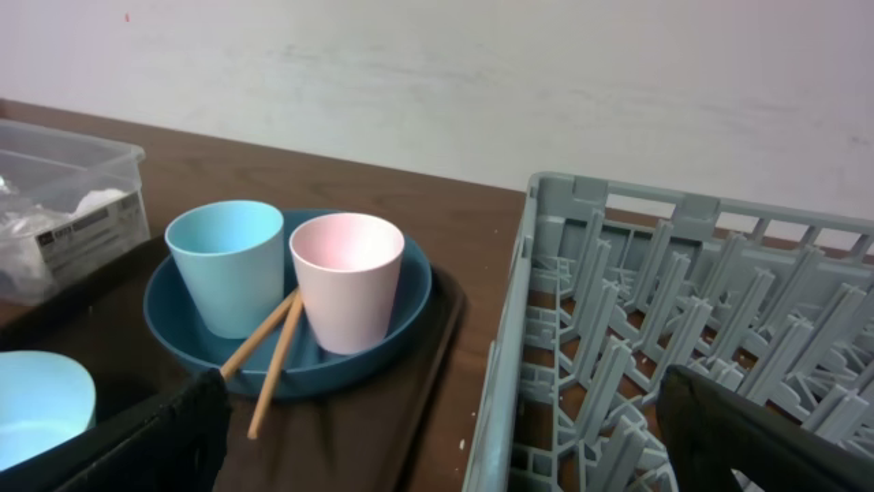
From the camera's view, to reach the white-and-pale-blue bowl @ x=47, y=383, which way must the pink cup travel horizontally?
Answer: left
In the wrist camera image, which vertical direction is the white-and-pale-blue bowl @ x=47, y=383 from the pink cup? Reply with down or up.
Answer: down
